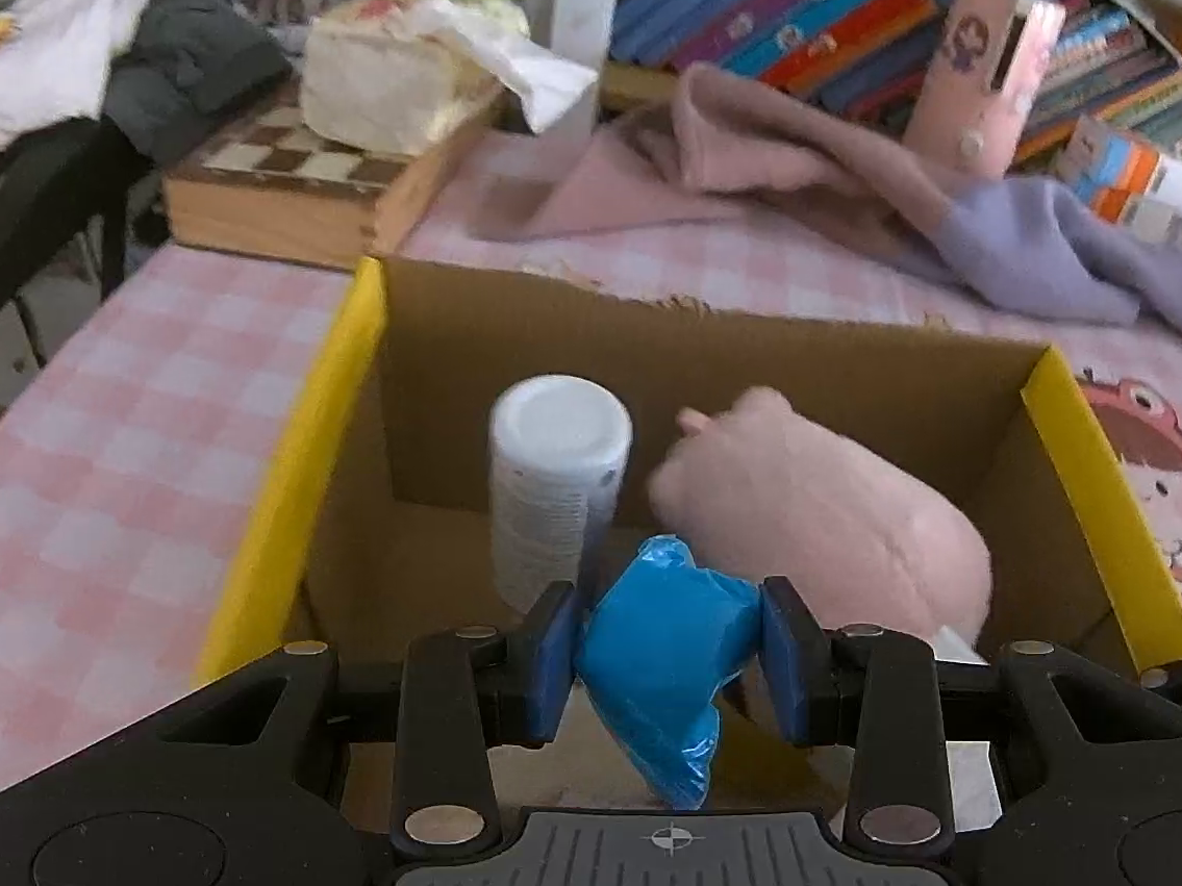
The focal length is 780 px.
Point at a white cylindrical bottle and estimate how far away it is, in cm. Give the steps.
Location: (559, 483)
Endpoints: (488, 494), (619, 494)
Apparent span = 619 - 488 = 131 px
True span ~ 3.2 cm
Depth = focal length * true span / apparent span = 780 * 3.2 / 131 = 19.1 cm
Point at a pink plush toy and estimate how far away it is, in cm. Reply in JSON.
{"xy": [830, 514], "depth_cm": 19.2}
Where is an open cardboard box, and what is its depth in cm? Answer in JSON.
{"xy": [341, 400], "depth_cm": 19.3}
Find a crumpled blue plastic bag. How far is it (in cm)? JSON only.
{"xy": [663, 650], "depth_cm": 13.0}
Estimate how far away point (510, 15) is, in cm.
42.7
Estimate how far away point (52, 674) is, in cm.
20.4
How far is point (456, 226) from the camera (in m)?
0.449
